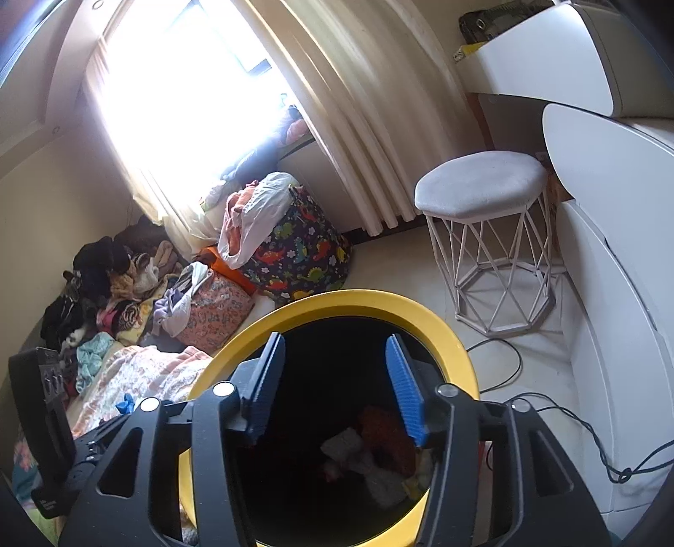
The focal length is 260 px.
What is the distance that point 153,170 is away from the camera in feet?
4.386

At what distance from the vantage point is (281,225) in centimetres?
106.6

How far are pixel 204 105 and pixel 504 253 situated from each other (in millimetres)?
2575

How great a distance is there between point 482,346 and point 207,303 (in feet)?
4.492

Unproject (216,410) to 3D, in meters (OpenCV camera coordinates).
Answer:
(-0.037, 0.042, 0.066)

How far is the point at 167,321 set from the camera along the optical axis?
1216 mm

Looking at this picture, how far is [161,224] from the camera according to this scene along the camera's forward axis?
169.6cm

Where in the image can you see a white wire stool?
(489, 211)

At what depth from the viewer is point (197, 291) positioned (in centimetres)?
135.2

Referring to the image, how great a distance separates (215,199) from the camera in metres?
1.586

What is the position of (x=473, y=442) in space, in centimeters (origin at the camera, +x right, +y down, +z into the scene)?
(3.7, 4.5, 5.2)

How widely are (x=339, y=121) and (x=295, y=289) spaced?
2.617 ft

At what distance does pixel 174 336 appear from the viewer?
128.9 centimetres

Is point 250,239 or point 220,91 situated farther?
point 220,91

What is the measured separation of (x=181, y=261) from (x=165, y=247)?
0.179 metres

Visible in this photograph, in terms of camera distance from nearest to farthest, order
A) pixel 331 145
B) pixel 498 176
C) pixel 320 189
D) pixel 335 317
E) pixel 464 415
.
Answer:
pixel 464 415
pixel 335 317
pixel 498 176
pixel 331 145
pixel 320 189

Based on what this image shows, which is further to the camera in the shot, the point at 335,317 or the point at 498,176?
the point at 498,176

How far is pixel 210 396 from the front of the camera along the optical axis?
7.2 centimetres

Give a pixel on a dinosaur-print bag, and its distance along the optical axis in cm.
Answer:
[299, 253], 113.4 cm
